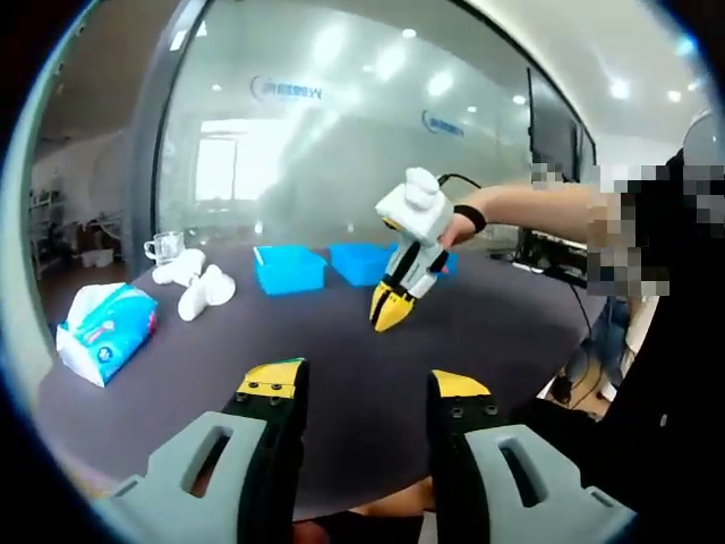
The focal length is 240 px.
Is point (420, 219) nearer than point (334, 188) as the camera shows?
Yes

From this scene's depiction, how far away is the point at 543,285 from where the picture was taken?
53.5 cm

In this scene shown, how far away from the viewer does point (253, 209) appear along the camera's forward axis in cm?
66.1

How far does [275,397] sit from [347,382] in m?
0.146

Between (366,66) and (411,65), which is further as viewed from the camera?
(411,65)

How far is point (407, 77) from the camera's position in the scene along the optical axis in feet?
2.432

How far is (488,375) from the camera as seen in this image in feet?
0.698

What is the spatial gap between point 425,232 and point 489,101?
121.9 centimetres

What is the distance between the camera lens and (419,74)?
29.82 inches

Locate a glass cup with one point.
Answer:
(164, 244)

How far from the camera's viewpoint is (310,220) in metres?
0.752

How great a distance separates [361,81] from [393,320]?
2.660 feet

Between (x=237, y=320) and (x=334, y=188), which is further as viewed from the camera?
(x=334, y=188)

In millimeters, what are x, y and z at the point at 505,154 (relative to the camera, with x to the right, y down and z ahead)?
(762, -593, 1091)

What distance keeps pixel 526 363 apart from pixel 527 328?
10.6 centimetres

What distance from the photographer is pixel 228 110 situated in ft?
1.740

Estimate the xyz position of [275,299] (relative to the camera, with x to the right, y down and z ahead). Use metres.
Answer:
(-0.152, 0.063, 0.366)

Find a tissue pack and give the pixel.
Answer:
[103, 330]

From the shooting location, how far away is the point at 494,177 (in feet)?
3.556
